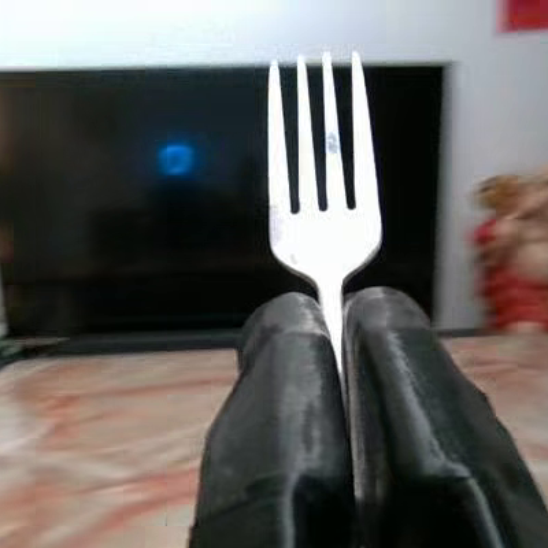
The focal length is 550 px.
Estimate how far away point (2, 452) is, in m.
0.62
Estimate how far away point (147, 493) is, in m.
0.53
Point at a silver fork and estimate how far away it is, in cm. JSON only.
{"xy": [329, 243], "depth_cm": 11.1}
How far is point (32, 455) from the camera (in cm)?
61.5
